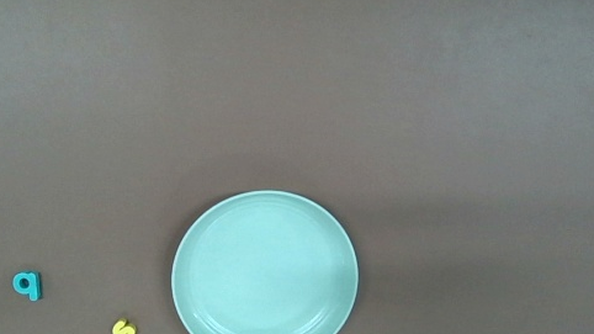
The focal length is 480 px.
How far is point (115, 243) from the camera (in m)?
0.514
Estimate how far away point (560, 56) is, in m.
0.504
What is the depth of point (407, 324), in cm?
55.5
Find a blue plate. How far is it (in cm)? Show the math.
Location: (265, 274)
Endpoints: (171, 279), (358, 279)
Size in the image = 358 - 171 = 187 px
Real size ≈ 19.9 cm
Depth = focal length × real size / size in the image = 480 × 19.9 / 187 = 51.1 cm
